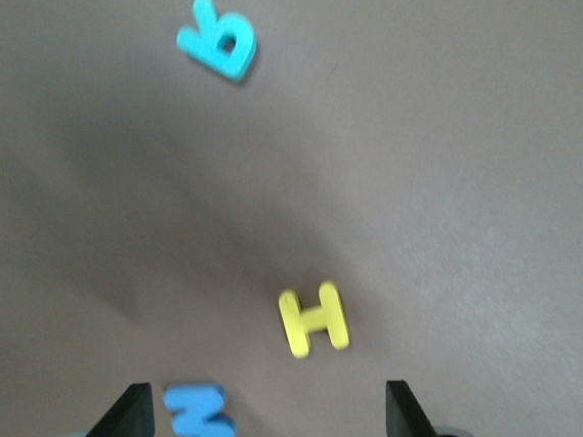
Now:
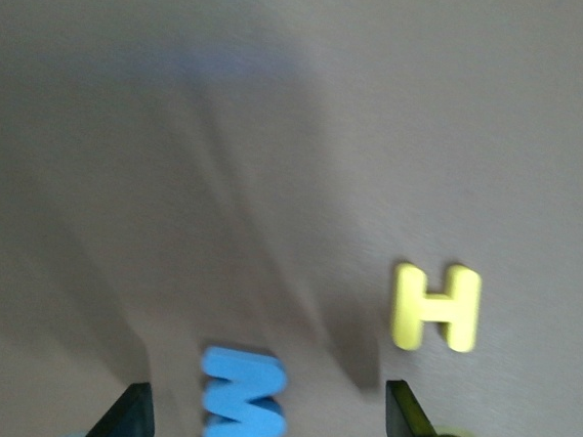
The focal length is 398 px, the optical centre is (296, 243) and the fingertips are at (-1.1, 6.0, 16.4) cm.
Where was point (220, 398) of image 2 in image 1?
[184, 423]
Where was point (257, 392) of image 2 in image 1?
[207, 414]
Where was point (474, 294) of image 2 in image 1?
[336, 298]
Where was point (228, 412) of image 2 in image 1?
[191, 433]
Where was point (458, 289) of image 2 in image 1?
[323, 297]
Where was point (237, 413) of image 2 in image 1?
[197, 433]
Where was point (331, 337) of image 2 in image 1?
[250, 359]
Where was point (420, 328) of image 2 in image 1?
[307, 337]
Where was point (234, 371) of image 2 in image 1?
[188, 401]
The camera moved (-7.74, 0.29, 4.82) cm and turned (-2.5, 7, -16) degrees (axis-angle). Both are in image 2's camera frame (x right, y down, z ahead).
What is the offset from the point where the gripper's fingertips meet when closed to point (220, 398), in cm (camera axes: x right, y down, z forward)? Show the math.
In image 1: (184, 423)
Lens distortion: small
Corrected for the turn = (184, 423) rotated by (2.5, -7, 16) degrees = (87, 365)
Shift in x = 87 - 220 = -133 px
Pixels from centre = 87 - 296 = -209 px
Depth = (focal length * move right - pixels from centre * move ahead) / shift = (398 * (-7.74) - (-209) * 4.82) / (-133) = (-3080.52 - (-1007.38)) / (-133) = -2073.14 / (-133) = 15.6 cm
Right of the camera = (x - centre x) * depth / focal length = (220 - 296) * 15.6 / 398 = -3.0 cm
Down from the camera = (y - centre y) * depth / focal length = (398 - 243) * 15.6 / 398 = 6.1 cm
From the fingertips = (right, down, depth) - fingertips = (-3.0, 6.1, 15.6) - (-1.1, 6.0, 16.4) = (-1.9, 0.1, -0.8) cm
Between the fingers? yes
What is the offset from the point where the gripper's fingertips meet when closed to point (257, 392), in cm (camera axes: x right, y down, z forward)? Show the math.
In image 1: (207, 414)
Lens distortion: small
Corrected for the turn = (207, 414) rotated by (2.5, -7, 16) degrees = (114, 362)
Shift in x = 114 - 257 = -143 px
Pixels from centre = 114 - 296 = -182 px
Depth = (focal length * move right - pixels from centre * move ahead) / shift = (398 * (-7.74) - (-182) * 4.82) / (-143) = (-3080.52 - (-877.24)) / (-143) = -2203.28 / (-143) = 15.4 cm
Right of the camera = (x - centre x) * depth / focal length = (257 - 296) * 15.4 / 398 = -1.5 cm
Down from the camera = (y - centre y) * depth / focal length = (392 - 243) * 15.4 / 398 = 5.8 cm
From the fingertips = (right, down, depth) - fingertips = (-1.5, 5.8, 15.4) - (-1.1, 6.0, 16.4) = (-0.4, -0.2, -1.0) cm
Between the fingers? yes
